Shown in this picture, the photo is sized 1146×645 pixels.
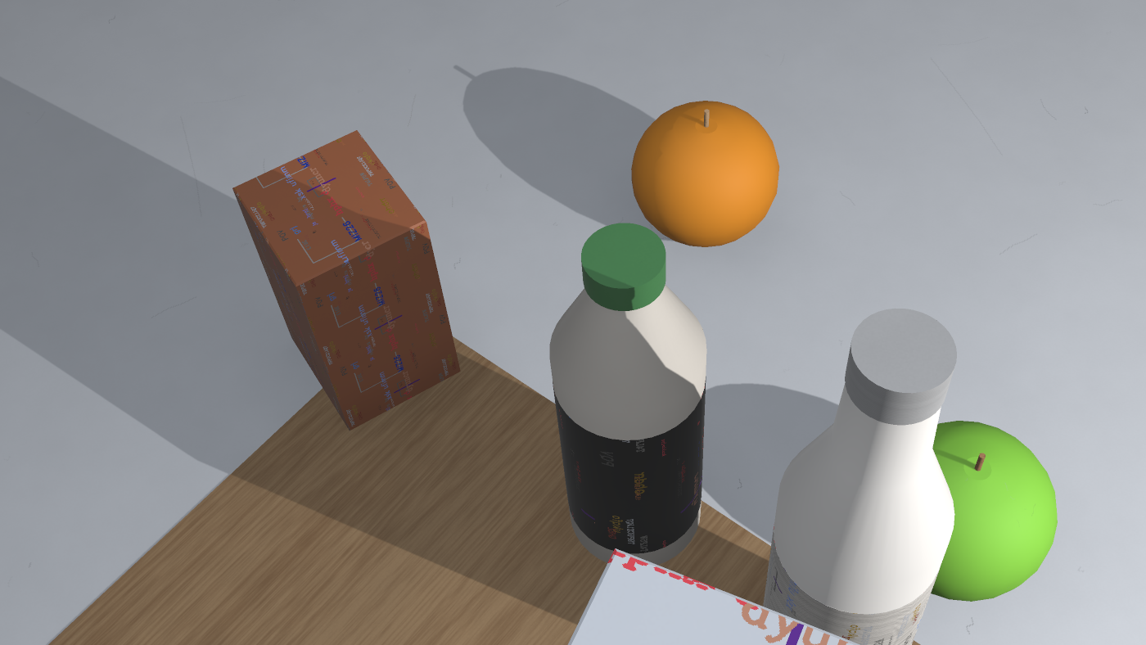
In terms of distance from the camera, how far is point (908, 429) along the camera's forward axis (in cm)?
38.8

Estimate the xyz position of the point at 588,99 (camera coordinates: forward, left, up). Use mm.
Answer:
(778, -9, 132)

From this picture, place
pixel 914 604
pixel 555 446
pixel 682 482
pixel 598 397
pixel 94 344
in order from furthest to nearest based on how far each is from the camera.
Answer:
pixel 94 344 → pixel 555 446 → pixel 682 482 → pixel 598 397 → pixel 914 604

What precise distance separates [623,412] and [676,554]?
0.432 feet

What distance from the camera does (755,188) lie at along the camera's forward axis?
2.167 ft

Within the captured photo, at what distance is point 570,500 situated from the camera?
586 mm

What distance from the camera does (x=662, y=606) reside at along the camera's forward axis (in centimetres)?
24.4

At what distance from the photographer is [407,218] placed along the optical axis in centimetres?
57.4

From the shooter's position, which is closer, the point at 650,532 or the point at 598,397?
the point at 598,397

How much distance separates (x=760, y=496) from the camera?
0.615 meters

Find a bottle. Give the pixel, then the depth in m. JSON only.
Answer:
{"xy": [870, 491], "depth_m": 0.415}

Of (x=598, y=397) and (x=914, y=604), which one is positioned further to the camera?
(x=598, y=397)

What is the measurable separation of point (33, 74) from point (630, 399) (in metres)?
0.522

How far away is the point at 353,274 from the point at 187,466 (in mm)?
150

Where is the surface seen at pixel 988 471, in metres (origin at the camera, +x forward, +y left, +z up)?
(0.536, -0.169, -0.061)

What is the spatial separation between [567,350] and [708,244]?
0.206 metres

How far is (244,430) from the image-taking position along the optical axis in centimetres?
65.4

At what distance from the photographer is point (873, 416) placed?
0.386 metres
